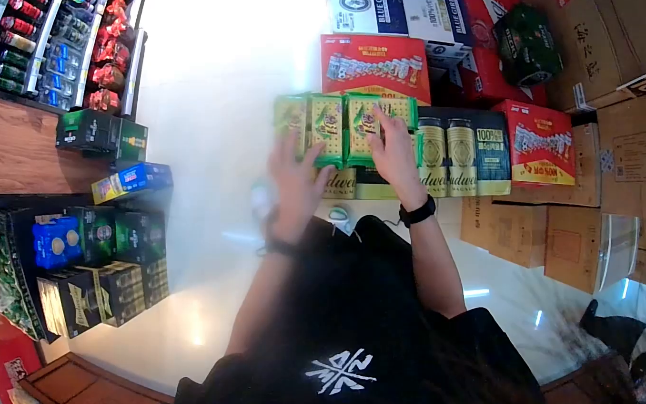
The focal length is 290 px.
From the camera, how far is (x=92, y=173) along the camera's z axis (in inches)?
45.27

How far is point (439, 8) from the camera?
0.658 meters

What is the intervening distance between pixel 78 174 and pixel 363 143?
1.421 meters

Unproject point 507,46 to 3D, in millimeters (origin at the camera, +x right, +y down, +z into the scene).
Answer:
(534, -413, 611)

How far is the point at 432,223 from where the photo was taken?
1.474ft

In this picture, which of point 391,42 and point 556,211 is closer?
point 391,42

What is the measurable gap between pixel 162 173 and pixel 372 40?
1.245 meters

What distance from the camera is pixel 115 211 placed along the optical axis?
3.900 ft

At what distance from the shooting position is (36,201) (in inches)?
33.55

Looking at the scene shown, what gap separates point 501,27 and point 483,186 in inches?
18.99

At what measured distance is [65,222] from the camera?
35.12 inches

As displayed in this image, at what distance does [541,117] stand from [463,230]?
2.886 ft

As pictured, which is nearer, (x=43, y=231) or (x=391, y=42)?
(x=391, y=42)

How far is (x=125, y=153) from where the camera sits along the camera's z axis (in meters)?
1.310

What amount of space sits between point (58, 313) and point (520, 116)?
1.673 m

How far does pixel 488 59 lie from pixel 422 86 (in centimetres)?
25.2

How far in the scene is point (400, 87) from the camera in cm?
66.5

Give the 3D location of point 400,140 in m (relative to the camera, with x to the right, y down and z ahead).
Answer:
(0.130, -0.099, 0.465)

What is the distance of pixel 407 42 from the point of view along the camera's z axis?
668mm

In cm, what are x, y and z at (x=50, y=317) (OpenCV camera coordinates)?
(-107.5, 50.2, 72.4)
